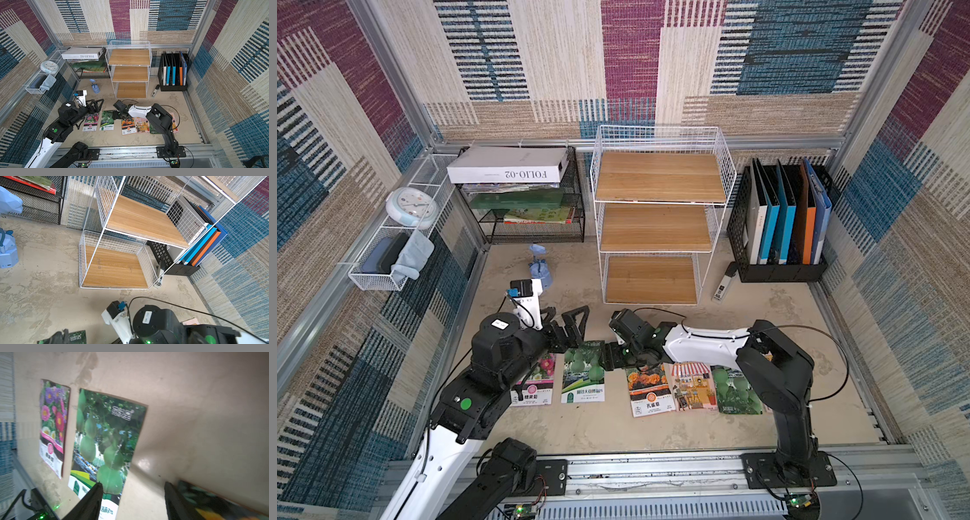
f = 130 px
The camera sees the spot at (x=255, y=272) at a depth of 63 cm.
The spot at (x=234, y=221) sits 72 cm from the camera.
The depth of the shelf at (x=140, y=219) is 37 cm.
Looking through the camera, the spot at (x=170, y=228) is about 44 cm away.
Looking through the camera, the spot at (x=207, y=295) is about 79 cm away.
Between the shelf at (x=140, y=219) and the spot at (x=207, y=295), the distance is 68 cm.
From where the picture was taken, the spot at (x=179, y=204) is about 71 cm away.
